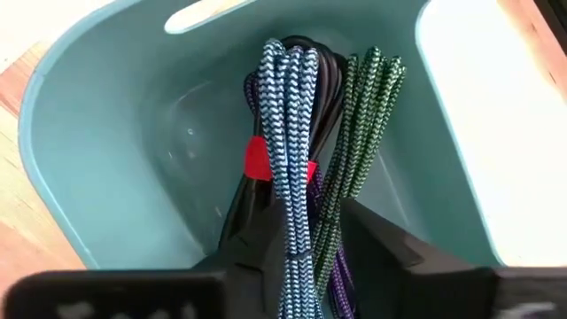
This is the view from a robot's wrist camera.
Report the distance the teal bin at x=106, y=159 lies ahead of the fingertips along the gripper's heading. [meters] A rough figure will do.
Around 0.04 meters
Find the left/right offset of the teal bin at x=106, y=159 relative to the tips of the gripper. [meters] A rough figure will do.
0.11 meters left
